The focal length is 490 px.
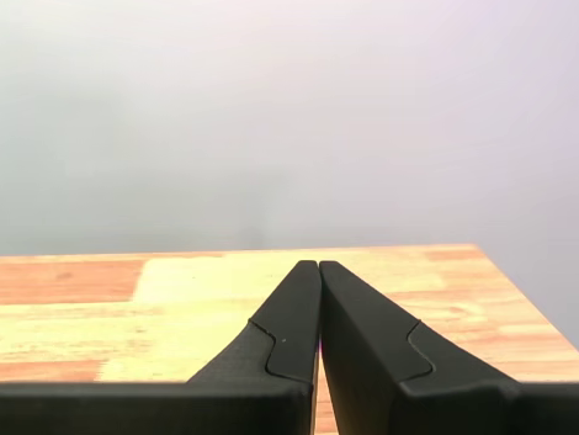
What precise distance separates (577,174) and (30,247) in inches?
48.45

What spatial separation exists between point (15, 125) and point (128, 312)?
2.377ft

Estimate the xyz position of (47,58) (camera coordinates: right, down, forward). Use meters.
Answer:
(-0.468, -0.307, 0.912)

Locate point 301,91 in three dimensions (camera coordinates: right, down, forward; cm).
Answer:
(2.4, -25.5, 97.8)

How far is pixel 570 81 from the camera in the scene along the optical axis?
3.300ft

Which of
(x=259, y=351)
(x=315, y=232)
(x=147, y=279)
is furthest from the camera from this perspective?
(x=315, y=232)

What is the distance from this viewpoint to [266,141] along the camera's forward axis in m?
1.01

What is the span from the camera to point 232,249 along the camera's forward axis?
110.8 cm

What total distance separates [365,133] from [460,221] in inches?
12.24

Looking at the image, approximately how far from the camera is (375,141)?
1031 mm

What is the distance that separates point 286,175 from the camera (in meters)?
1.05

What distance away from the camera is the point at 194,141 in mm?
1002

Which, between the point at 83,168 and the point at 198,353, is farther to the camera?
the point at 83,168

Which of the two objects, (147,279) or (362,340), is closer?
(362,340)

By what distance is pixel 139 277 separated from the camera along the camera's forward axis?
47.7cm

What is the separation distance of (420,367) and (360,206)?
1038 mm

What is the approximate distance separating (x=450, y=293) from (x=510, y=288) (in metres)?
0.06

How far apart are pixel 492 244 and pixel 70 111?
974 mm

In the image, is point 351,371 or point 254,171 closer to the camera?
point 351,371

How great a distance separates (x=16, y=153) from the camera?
0.98m

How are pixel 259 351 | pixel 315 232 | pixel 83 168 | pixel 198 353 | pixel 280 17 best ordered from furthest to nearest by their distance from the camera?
pixel 315 232 > pixel 83 168 > pixel 280 17 > pixel 198 353 > pixel 259 351

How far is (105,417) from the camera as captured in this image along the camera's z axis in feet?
0.11

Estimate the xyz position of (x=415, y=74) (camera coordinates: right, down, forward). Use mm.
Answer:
(256, -291, 979)
